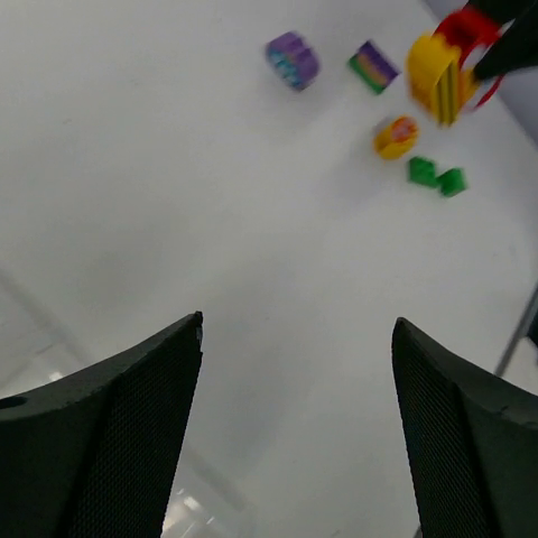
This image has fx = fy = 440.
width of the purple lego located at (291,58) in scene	6.5 cm
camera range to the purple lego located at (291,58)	51.8 cm
